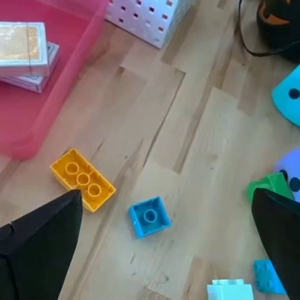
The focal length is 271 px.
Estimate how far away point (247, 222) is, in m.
0.32
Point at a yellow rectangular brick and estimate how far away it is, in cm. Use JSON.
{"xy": [83, 178], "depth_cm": 27.8}
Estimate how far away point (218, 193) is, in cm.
32.4
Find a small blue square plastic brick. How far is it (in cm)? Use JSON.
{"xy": [149, 217], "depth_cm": 27.9}
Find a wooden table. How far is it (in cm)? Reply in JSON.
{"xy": [209, 116], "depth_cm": 37.0}
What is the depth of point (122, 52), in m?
0.38
